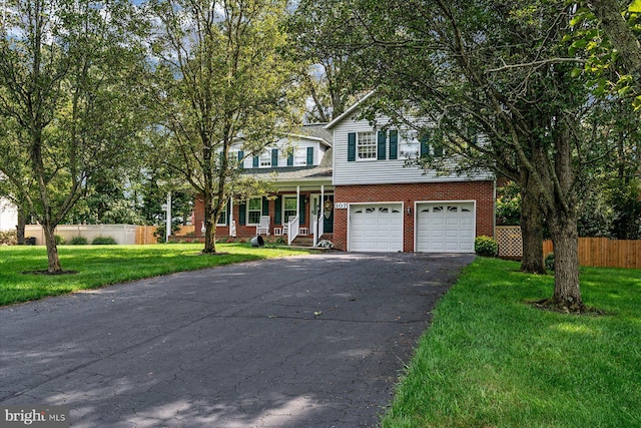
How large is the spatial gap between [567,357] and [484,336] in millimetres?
844

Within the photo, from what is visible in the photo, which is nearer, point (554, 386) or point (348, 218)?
point (554, 386)

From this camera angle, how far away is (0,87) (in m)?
10.2

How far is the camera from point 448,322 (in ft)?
18.1

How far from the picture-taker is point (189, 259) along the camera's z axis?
44.7 feet

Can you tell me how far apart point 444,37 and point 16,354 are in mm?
6902

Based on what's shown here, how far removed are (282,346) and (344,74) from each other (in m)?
5.32

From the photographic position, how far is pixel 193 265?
1211 centimetres

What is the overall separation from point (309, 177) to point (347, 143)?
263 centimetres

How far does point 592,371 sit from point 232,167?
13083mm

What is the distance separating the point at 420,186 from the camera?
19062 mm

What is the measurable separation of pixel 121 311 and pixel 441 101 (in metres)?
6.16

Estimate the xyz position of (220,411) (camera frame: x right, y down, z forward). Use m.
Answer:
(-0.72, 1.43, 3.32)

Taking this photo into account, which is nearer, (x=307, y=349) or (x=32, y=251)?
(x=307, y=349)

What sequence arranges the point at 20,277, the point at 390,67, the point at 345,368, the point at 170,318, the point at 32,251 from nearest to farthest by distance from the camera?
the point at 345,368, the point at 170,318, the point at 390,67, the point at 20,277, the point at 32,251

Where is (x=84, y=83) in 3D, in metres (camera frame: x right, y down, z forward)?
(-5.33, -2.94, 10.39)

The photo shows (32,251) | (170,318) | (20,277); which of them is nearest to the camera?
(170,318)

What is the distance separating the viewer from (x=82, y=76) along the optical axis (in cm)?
1041

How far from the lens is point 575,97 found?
686 centimetres

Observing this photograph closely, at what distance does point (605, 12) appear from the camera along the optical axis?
2.73 meters

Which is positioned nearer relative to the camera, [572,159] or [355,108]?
[572,159]

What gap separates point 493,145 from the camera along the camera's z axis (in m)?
9.20

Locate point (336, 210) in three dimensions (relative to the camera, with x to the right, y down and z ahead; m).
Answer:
(0.69, -0.13, 20.56)
